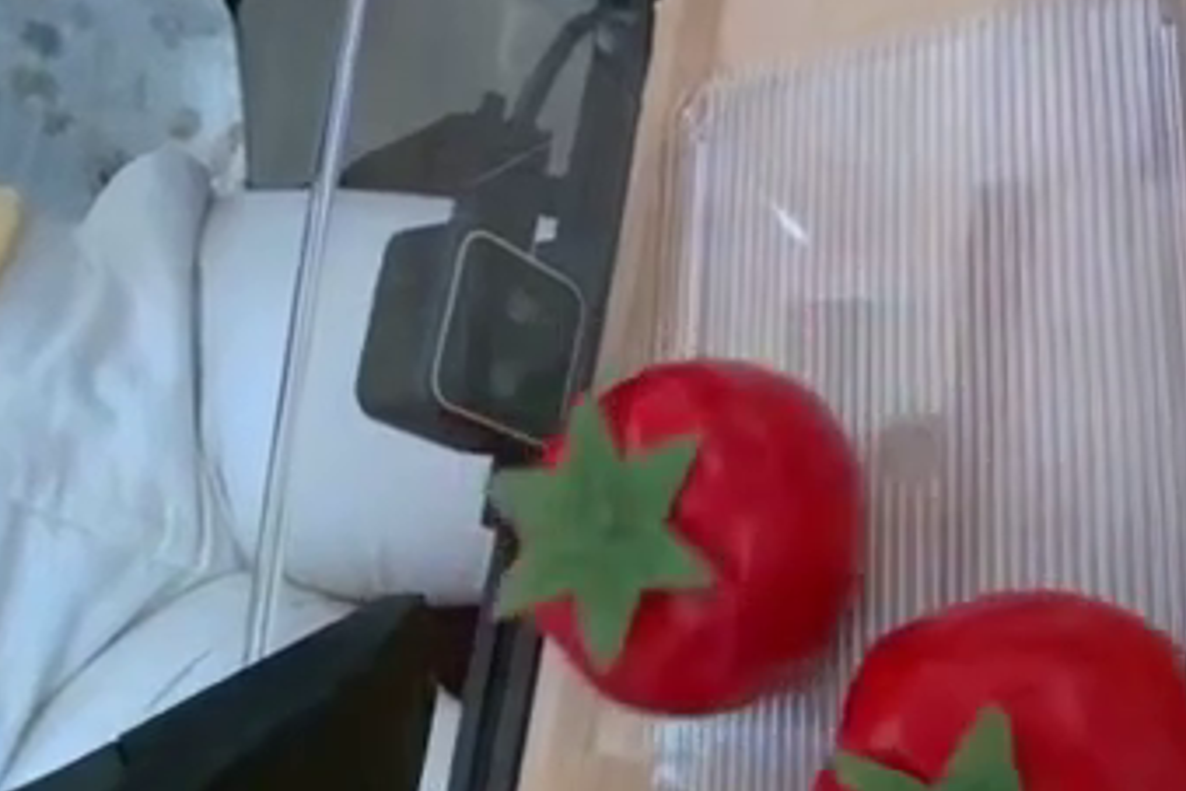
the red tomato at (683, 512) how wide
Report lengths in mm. I'd put it at 63mm.
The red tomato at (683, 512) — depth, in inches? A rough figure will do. I'd say 8in.
